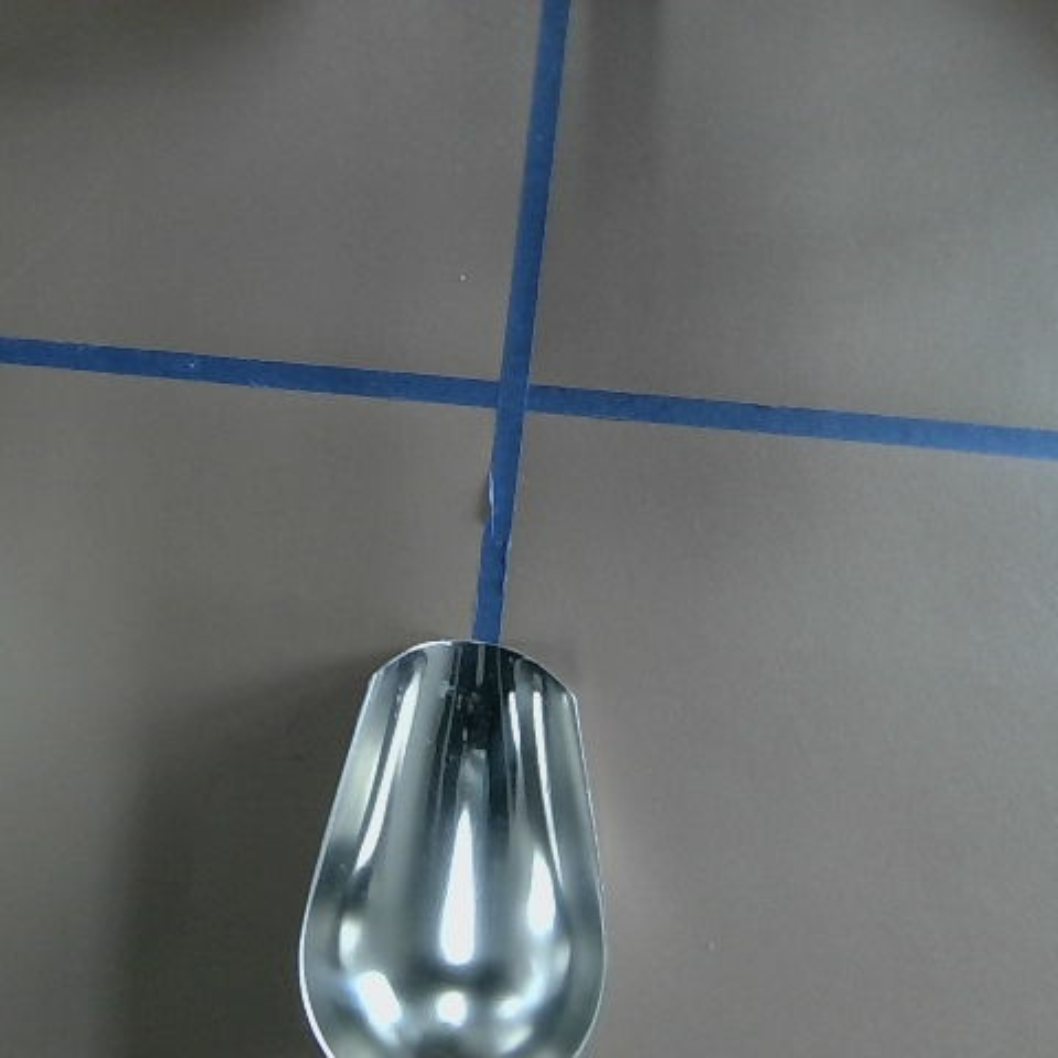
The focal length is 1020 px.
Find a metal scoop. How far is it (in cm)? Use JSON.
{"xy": [452, 942], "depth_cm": 33.8}
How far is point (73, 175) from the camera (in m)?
0.385
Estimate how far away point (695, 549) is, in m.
0.363
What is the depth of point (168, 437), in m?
0.380
